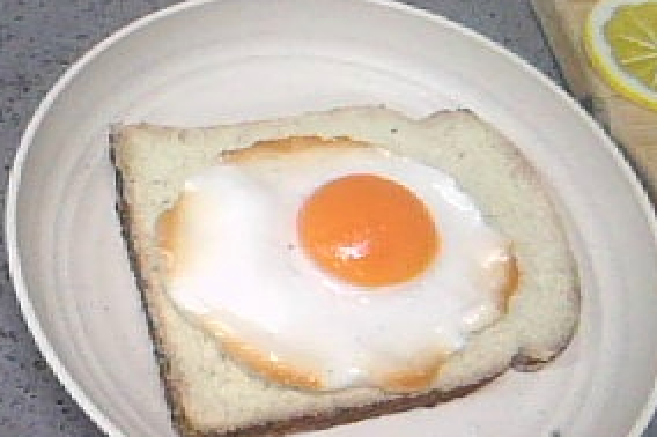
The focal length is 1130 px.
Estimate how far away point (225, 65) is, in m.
0.386
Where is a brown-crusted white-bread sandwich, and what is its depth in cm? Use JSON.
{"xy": [220, 401], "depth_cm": 30.7}
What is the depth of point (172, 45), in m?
0.377
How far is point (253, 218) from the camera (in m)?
0.331
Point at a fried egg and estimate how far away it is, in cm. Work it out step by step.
Location: (338, 262)
Opposite edges: (226, 153), (439, 366)
Size in the image = √((439 − 226)² + (366 − 153)²) = 301 px
Physical size ≈ 8.9 cm
Depth = focal length × physical size ÷ size in the image = 1130 × 8.9 ÷ 301 = 33.4 cm
